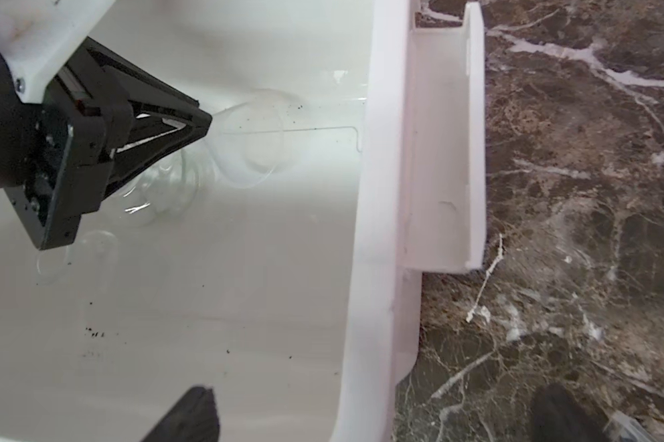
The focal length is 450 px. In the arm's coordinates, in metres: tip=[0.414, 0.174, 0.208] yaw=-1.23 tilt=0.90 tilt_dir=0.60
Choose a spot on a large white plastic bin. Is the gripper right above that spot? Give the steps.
Large white plastic bin: pixel (392, 30)
Where the gripper would land: (394, 400)
Gap right in the picture ≈ 0.004 m
Gap up in the picture ≈ 0.106 m
Picture right, in the arm's axes = (cos(yaw), sin(yaw)) = (cos(-1.23), sin(-1.23)) = (0.334, -0.942)
Picture up, in the arm's axes = (-sin(yaw), cos(yaw)) = (0.942, 0.334)
Move = gap right * picture right + gap up * picture up = 0.004 * (0.334, -0.942) + 0.106 * (0.942, 0.334) = (0.101, 0.032) m
Goal = tip + move = (0.414, 0.174) + (0.101, 0.032) = (0.515, 0.206) m
Distance to move = sqrt(0.101^2 + 0.032^2) = 0.106 m
Lined up (within 0.02 m)? 0.106 >= 0.02, so no
